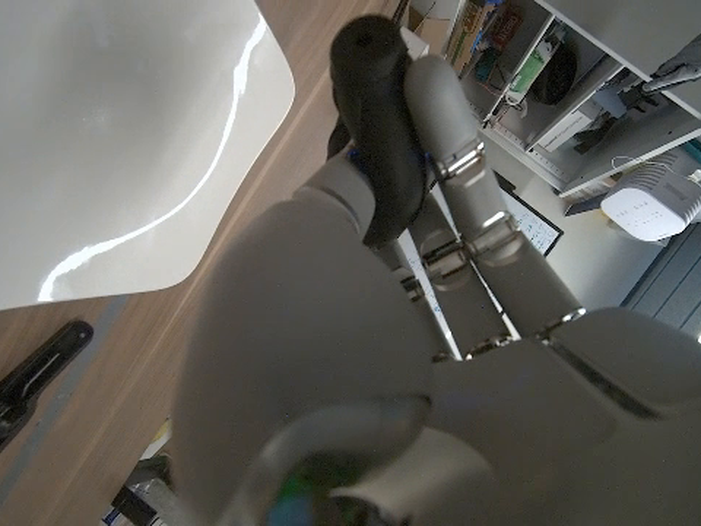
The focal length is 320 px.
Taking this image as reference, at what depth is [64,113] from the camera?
16.0 cm

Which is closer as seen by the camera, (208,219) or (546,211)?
(208,219)

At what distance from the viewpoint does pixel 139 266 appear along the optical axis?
10.06 inches

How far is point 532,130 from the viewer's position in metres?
1.941

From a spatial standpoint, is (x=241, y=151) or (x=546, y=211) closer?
(x=241, y=151)

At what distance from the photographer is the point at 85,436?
0.369 m

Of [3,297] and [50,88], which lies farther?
[3,297]

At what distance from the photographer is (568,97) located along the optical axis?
1669mm

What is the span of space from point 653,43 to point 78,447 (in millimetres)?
1679

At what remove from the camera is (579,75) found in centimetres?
168.7

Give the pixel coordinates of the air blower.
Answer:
(374, 119)

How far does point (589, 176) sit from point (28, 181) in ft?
7.017

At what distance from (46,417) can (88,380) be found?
3.7 centimetres

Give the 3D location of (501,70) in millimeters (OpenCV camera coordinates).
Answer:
(902, -1043, 1944)

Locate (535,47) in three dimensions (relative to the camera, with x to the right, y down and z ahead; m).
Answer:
(0.784, -0.833, 1.383)

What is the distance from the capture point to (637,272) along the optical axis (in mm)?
2036

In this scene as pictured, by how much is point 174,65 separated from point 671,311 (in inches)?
94.67

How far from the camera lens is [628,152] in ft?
4.688
